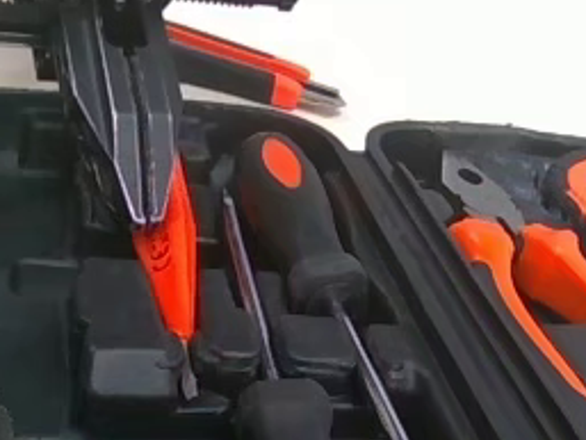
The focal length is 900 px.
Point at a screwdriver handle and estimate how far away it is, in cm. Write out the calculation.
Pixel: (283, 190)
Opposite edges: (260, 242), (330, 209)
Size in the image = sqrt((330 - 260)^2 + (242 - 209)^2) = 77 px
True size: about 2.4 cm
Depth = focal length * true size / size in the image = 900 * 2.4 / 77 = 28.1 cm
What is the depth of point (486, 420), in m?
0.210
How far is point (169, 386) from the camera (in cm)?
21.6
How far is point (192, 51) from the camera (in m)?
0.421
